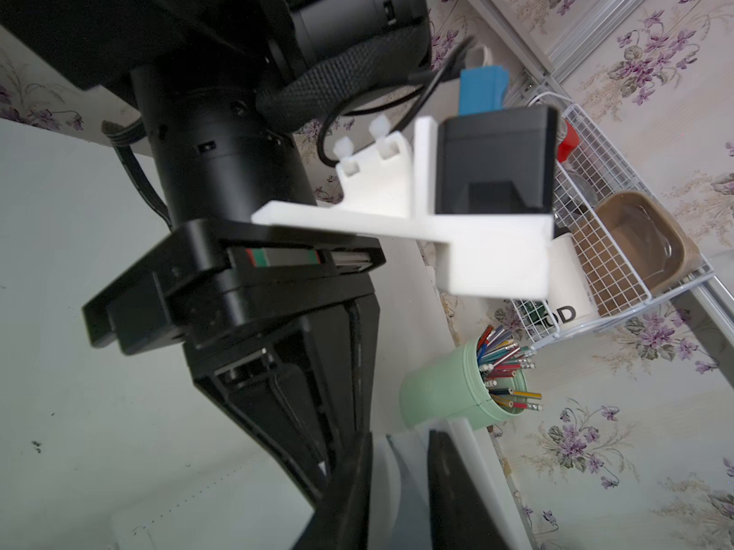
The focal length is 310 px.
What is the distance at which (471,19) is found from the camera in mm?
446

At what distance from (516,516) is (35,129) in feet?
2.689

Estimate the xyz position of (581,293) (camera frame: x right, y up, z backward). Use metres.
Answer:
(0.257, -0.020, -0.344)

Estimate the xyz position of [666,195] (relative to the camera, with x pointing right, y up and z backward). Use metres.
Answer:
(0.437, 0.109, -0.409)

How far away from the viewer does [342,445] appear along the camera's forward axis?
112 mm

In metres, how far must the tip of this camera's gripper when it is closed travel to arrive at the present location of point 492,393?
0.365

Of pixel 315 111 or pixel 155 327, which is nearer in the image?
pixel 155 327

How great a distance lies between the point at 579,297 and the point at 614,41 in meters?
0.426

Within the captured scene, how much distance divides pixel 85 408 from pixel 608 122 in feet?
2.450

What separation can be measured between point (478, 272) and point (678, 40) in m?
0.618

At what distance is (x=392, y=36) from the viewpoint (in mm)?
115

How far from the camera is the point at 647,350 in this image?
417mm

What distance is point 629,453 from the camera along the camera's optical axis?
424mm

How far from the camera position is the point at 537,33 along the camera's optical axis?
48.0 centimetres

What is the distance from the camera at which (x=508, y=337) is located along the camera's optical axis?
417 mm

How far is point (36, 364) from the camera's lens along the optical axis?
0.952 ft

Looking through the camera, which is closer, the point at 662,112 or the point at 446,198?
the point at 446,198

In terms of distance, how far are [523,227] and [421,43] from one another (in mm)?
92

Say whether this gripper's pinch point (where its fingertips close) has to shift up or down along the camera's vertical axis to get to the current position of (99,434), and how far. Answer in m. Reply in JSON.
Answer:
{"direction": "down", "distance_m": 0.078}

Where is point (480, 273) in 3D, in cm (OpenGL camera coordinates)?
(2.9, 0.0, -7.7)

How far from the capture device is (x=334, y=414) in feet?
0.359

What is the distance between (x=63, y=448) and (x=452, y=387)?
1.225ft

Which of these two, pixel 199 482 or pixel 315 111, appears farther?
pixel 199 482

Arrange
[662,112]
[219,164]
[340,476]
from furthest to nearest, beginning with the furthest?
[662,112] → [219,164] → [340,476]

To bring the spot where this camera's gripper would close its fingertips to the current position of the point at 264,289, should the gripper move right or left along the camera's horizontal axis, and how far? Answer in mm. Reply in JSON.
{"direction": "left", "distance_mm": 38}

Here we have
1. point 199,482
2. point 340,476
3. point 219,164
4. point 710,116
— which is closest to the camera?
point 340,476

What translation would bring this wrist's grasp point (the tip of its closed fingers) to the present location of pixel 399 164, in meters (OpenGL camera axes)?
(0.002, 0.085, -0.008)
